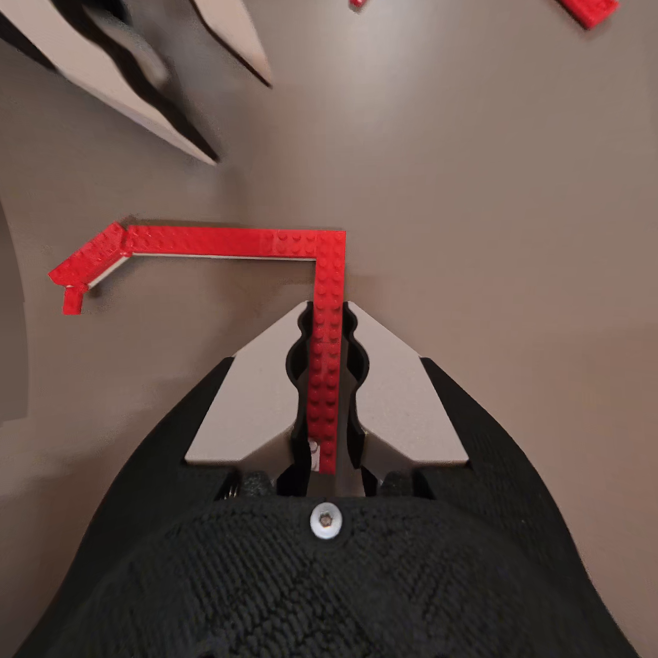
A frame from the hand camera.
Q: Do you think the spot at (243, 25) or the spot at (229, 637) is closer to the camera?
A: the spot at (229, 637)
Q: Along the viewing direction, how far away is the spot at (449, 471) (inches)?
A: approximately 2.4 inches
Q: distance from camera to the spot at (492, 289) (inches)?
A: approximately 6.0 inches
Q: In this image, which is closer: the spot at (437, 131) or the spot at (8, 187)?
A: the spot at (437, 131)
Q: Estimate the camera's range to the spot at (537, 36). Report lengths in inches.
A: approximately 6.2 inches
